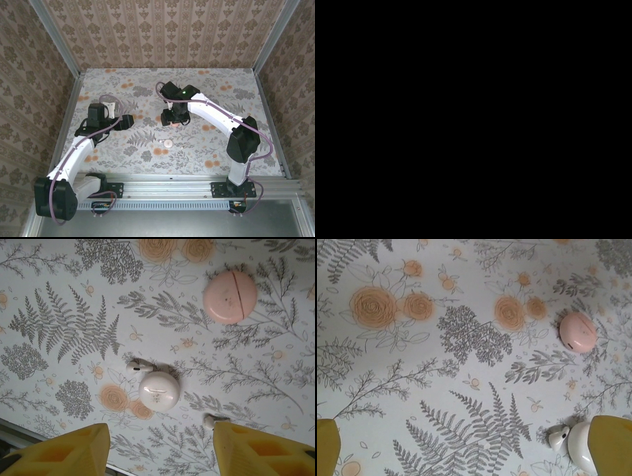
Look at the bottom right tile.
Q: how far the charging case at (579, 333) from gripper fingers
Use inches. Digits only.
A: 10.4
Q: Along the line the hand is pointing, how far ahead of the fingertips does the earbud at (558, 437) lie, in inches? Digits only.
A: 5.1
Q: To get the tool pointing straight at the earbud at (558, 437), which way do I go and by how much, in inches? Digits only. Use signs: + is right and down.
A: +3.8, +5.7
